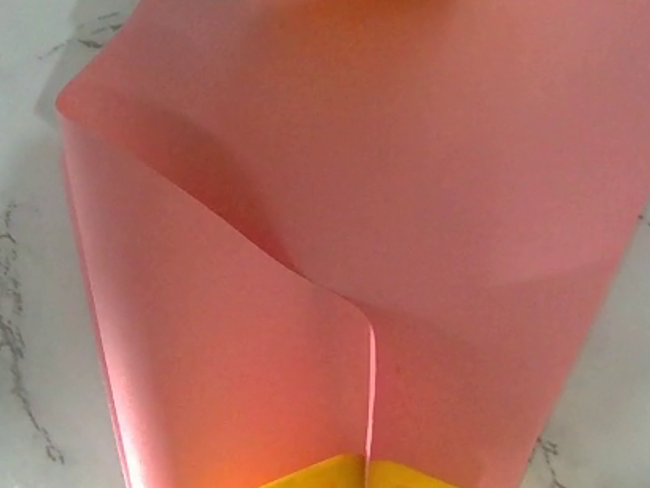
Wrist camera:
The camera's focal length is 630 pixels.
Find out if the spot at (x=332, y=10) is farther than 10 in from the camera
no

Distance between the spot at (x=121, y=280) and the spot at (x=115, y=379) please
about 1.7 cm

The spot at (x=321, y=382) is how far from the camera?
about 9.9 cm

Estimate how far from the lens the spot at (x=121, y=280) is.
about 11.0 cm

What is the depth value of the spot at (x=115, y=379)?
about 10.7 cm

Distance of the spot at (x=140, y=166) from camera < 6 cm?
no

